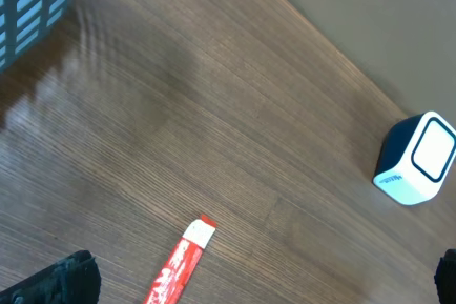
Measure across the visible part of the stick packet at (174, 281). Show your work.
Physical size: about 2.9 cm
Edges: (158, 272), (184, 286)
Apparent size = sqrt((184 - 158)^2 + (286 - 272)^2) = 30 px
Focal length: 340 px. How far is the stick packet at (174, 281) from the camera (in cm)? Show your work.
Distance from the camera = focal length * physical size / apparent size = 340 * 2.9 / 30 = 32.9 cm
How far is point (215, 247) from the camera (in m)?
0.37
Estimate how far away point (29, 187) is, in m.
0.30
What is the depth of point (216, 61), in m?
0.43
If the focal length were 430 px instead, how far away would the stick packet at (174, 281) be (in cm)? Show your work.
Distance from the camera = focal length * physical size / apparent size = 430 * 2.9 / 30 = 41.6 cm
